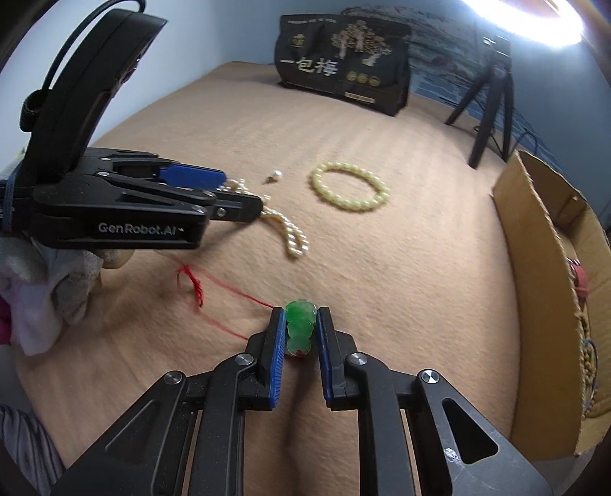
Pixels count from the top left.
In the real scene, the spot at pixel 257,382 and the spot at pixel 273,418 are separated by 47 millimetres, point to point.
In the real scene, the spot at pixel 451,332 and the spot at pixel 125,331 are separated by 206 millimetres, point to point.
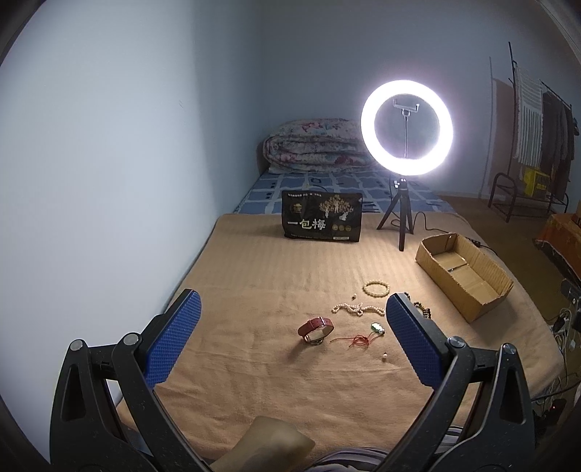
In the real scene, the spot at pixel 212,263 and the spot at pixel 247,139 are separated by 752 millimetres, point to point.
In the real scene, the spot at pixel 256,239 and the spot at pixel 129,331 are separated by 454 millimetres, point to point.
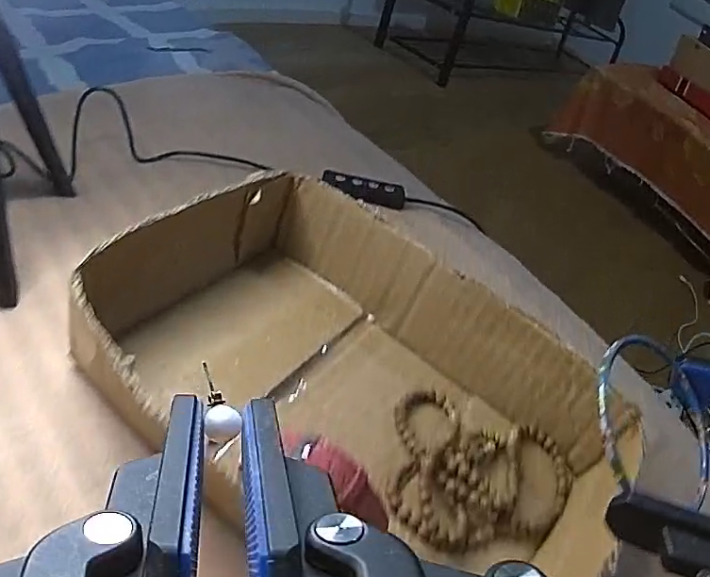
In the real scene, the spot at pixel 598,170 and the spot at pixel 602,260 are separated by 501 millimetres, point to point.
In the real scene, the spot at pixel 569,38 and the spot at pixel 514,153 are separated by 1931 millimetres, point to point.
